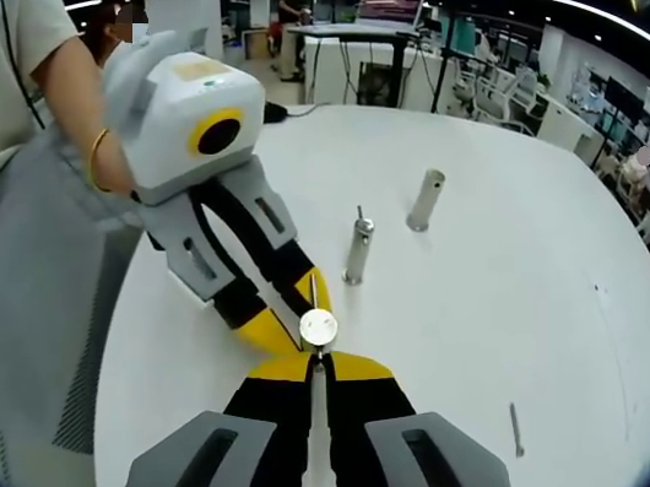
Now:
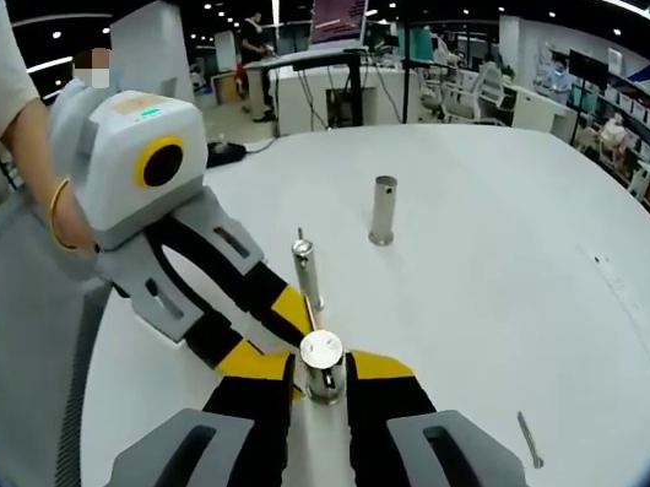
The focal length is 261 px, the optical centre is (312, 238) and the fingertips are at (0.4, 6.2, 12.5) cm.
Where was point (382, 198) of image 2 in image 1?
[428, 190]
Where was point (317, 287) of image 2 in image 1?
[364, 263]
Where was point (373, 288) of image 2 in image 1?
[407, 270]
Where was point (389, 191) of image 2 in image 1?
[437, 186]
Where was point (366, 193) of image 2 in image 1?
[409, 180]
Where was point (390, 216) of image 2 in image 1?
[431, 207]
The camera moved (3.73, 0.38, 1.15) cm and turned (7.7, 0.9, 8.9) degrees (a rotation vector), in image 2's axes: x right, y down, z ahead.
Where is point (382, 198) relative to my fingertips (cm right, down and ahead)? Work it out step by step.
Same point in image 1: (428, 190)
Lens distortion: too large to triangulate
Estimated depth ≈ 21.4 cm
Right of the camera ≈ 5.9 cm
Down from the camera ≈ -3.4 cm
Offset = (right, down, depth) - fingertips = (5.9, -3.4, 21.4) - (0.4, 6.2, 12.5) = (5.5, -9.6, 8.9) cm
Between the fingers? no
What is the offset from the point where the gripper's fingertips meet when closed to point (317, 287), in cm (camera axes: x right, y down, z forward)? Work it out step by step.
Same point in image 1: (364, 263)
Lens distortion: small
With the camera's turn undone = (364, 263) rotated by (-7.7, -0.9, -8.9) degrees = (367, 291)
Parallax in x = 367 - 317 = 50 px
Pixels from centre = 367 - 312 = 55 px
Depth = (focal length × move right - pixels from centre × move ahead) / parallax = (261 × 3.73 - 55 × 1.15) / 50 = (973.53 - 63.25) / 50 = 910.28 / 50 = 18.2 cm
Right of the camera = (x - centre x) × depth / focal length = (317 - 312) × 18.2 / 261 = 0.3 cm
Down from the camera = (y - centre y) × depth / focal length = (287 - 238) × 18.2 / 261 = 3.4 cm
Offset = (right, down, depth) - fingertips = (0.3, 3.4, 18.2) - (0.4, 6.2, 12.5) = (-0.1, -2.8, 5.7) cm
Between the fingers? no
